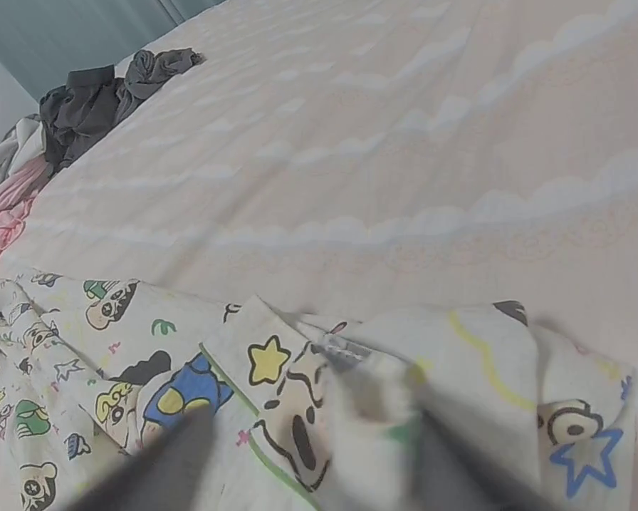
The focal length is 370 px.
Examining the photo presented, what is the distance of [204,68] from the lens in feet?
1.970

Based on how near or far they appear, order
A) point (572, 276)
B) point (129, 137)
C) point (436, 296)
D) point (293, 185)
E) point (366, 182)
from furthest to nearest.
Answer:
point (129, 137), point (293, 185), point (366, 182), point (436, 296), point (572, 276)

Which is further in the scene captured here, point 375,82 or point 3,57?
point 3,57

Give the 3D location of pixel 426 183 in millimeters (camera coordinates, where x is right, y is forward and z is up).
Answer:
(55, 182, 36)

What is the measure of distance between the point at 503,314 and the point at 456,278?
3.6 centimetres

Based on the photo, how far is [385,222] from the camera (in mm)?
187

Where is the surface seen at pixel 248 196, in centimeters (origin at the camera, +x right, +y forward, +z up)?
(-5.2, 26.9, 4.4)

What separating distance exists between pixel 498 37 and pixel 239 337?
214 millimetres

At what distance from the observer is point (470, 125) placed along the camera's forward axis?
177mm

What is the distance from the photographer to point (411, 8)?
12.31 inches

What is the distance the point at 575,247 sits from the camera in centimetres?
12.4

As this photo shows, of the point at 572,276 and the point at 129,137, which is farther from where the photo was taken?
the point at 129,137

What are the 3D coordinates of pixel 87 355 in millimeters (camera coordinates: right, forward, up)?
(-166, 235, -76)

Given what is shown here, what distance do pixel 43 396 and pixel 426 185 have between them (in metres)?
0.287

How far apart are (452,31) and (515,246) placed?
0.572 ft

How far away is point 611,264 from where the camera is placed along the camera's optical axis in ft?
0.371

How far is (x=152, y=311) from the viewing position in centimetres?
22.8

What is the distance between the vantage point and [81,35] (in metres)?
1.571

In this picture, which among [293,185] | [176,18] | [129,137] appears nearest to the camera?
[293,185]

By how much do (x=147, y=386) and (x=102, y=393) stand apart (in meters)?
0.042

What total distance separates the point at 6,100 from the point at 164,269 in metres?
2.871

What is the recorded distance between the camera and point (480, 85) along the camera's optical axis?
0.589 ft

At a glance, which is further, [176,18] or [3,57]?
[3,57]
